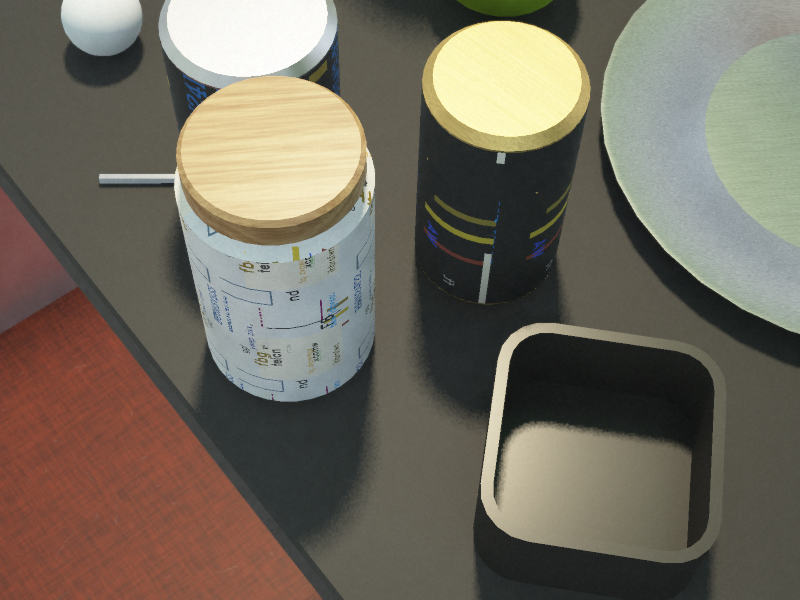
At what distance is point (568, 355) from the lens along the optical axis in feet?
1.840

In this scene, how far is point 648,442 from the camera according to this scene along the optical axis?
57.0 centimetres

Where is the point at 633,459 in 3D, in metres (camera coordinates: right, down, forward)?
(0.099, 0.068, 0.566)

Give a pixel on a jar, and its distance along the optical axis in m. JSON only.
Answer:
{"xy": [280, 234], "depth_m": 0.468}

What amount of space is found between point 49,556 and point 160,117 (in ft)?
2.834

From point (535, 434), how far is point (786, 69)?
0.247 metres

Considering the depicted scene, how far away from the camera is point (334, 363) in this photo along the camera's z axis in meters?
0.557

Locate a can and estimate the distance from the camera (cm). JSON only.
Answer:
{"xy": [496, 158], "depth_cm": 50.9}

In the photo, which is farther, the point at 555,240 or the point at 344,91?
the point at 344,91

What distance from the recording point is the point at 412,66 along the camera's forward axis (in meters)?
0.679

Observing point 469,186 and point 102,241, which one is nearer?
point 469,186

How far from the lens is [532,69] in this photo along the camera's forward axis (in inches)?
20.48

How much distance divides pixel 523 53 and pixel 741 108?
18.4cm

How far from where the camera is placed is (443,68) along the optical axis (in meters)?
0.520

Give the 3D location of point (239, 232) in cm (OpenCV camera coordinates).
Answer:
(-5.7, -2.4, 46.9)

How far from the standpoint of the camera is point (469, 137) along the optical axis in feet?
1.660

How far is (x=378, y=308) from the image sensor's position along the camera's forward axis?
605 mm

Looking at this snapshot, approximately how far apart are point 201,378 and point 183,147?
13.9 centimetres

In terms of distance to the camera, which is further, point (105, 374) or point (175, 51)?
point (105, 374)
